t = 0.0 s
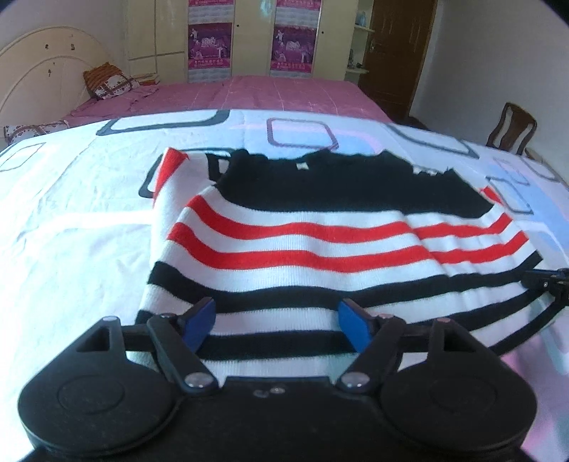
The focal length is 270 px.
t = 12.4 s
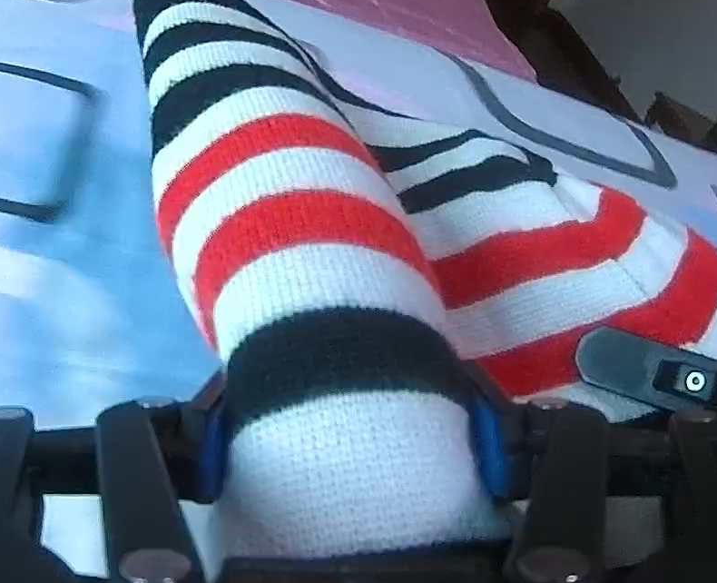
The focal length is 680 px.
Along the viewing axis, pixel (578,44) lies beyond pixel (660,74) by 462 millimetres.
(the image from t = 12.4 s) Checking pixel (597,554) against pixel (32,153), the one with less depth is pixel (597,554).
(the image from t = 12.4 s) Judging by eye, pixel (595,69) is 3079 millimetres from the camera.
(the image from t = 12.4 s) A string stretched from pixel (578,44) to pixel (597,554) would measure 3573 millimetres.
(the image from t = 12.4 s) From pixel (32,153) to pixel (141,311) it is 107 millimetres.
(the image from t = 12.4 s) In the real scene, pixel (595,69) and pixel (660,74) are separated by 411 millimetres, point to point.
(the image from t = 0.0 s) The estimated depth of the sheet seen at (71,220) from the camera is 219 millimetres.
